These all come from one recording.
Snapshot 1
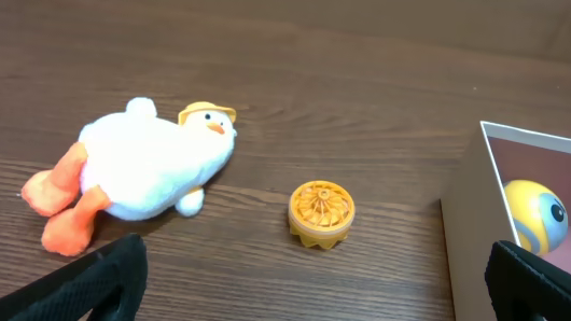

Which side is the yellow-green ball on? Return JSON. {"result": "right"}
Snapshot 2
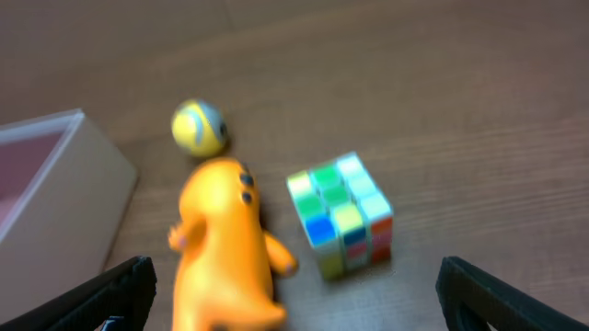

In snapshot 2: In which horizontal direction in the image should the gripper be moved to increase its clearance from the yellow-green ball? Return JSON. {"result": "right"}
